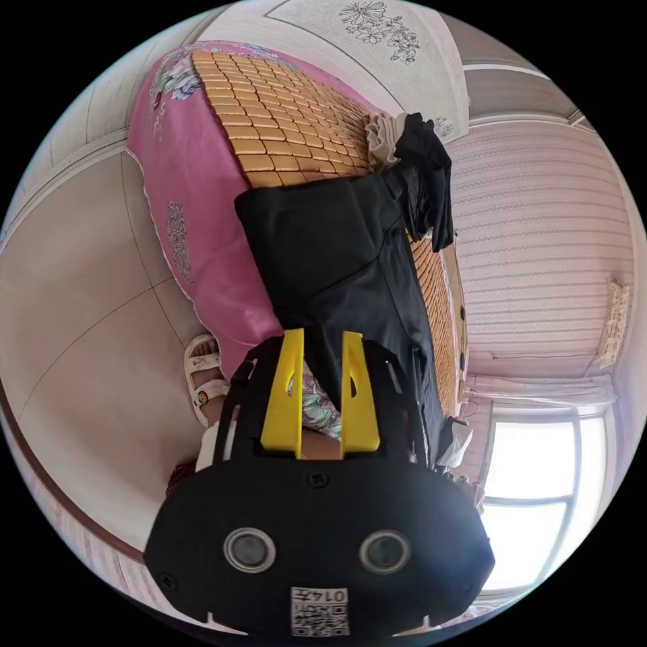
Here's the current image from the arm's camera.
What depth would a depth sensor at the camera report for the spot at pixel (482,256)?
A) 4928 mm
B) 729 mm
C) 2606 mm
D) 1378 mm
D)
What is the depth value of the spot at pixel (273,178)?
A) 155 mm
B) 773 mm
C) 265 mm
D) 452 mm
A)
Along the viewing direction, how far away is the spot at pixel (369,269)?
A) 141 mm
B) 243 mm
C) 82 mm
B)
In the actual world, the spot at pixel (273,178) is how far from the spot at pixel (369,387)?
A) 210 mm
B) 390 mm
A)
Given the spot at pixel (360,230) and the spot at pixel (191,462), return the one closer to the camera.
A) the spot at pixel (360,230)
B) the spot at pixel (191,462)
A)
Can you tell how far the spot at pixel (369,387) is from the camera?
A) 11 mm
B) 82 mm
C) 21 mm
D) 41 mm
B)
